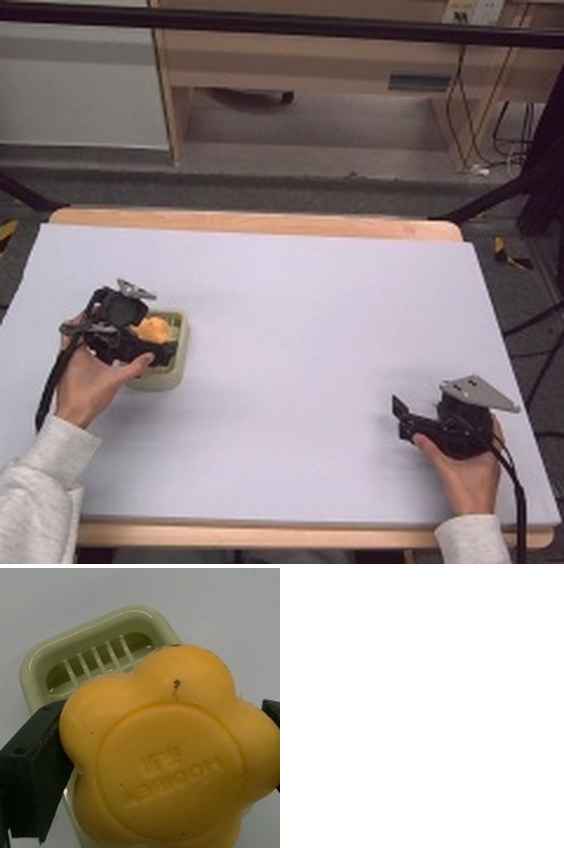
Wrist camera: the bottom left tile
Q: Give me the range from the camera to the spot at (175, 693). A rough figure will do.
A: Its depth is about 7 centimeters.
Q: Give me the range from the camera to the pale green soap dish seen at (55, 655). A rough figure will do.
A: Its depth is about 16 centimeters.
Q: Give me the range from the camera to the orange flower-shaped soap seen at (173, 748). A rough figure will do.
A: Its depth is about 7 centimeters.
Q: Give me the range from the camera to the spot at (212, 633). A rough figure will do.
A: Its depth is about 19 centimeters.
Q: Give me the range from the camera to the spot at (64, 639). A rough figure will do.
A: Its depth is about 15 centimeters.
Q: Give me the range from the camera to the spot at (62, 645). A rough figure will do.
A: Its depth is about 15 centimeters.
